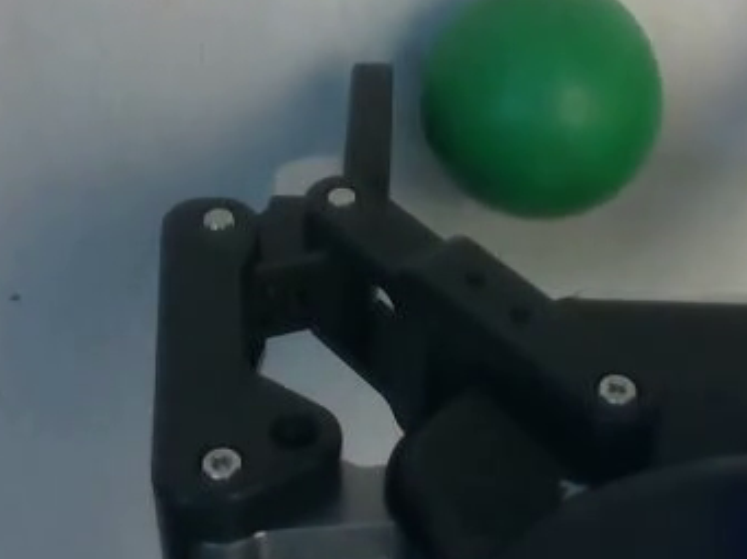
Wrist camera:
**Pushing it toward the image centre, which direction does the green ball go: right or left?**
Left.

**Is the strip of image to the left of the green ball wider than the strip to its right?**
Yes.

